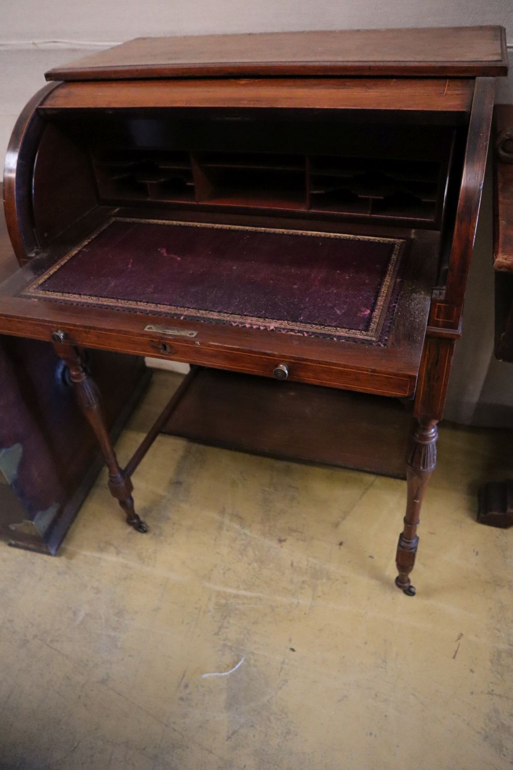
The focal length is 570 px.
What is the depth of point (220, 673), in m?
1.54
